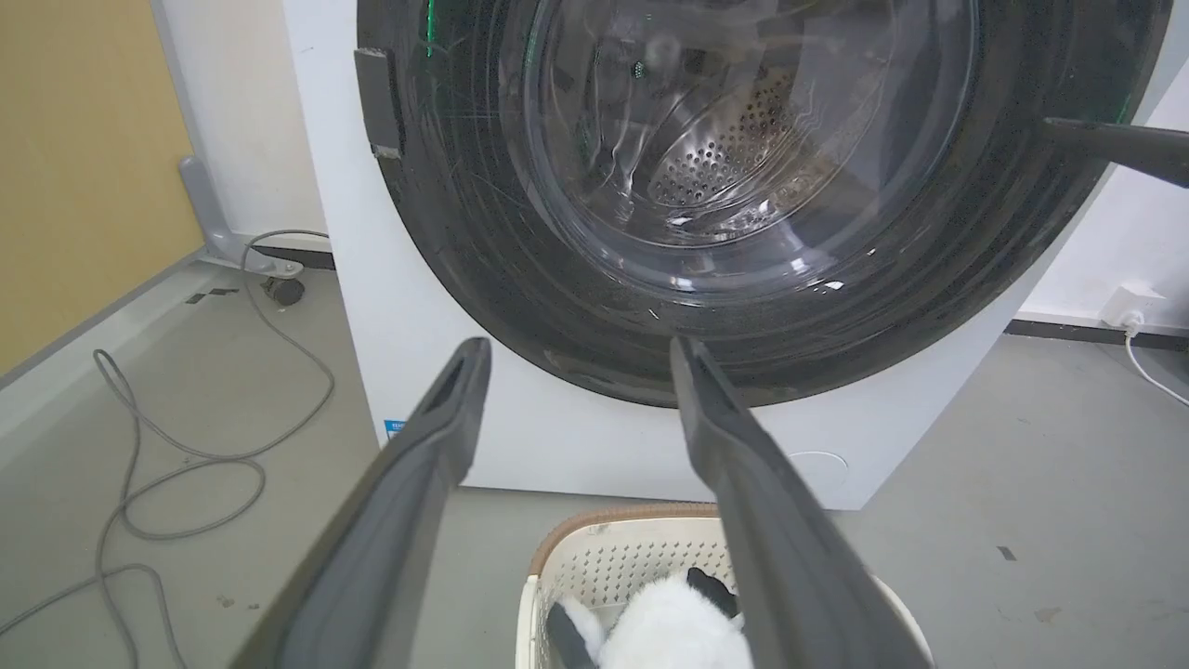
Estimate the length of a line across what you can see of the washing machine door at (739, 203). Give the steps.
Physical size ≈ 47.5 cm
Opposite edges: (394, 203), (1082, 203)
Size in the image = 1082 - 394 = 688 px
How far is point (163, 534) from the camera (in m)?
0.499
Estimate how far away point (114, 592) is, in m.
0.446
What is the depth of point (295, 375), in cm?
72.2
